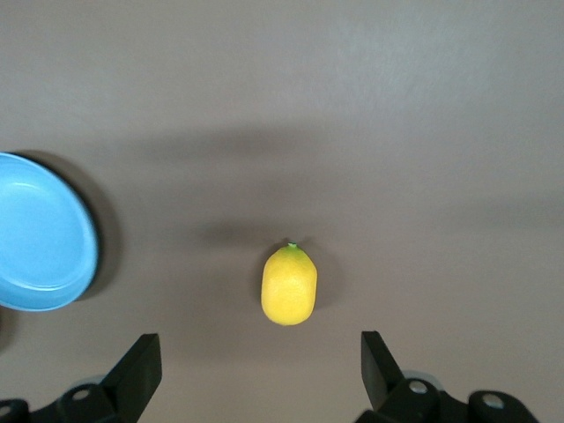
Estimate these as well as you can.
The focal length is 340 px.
### In the wrist camera image, what side-to-side and up-down translation aligns the tool tip with the blue plate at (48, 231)?
27.2 centimetres left, 0.9 centimetres up

### Sideways move to line up with the lemon, please.
1.9 centimetres right

### Report the distance the blue plate lies ahead of the fingertips along the gripper's heading.
about 24.9 centimetres

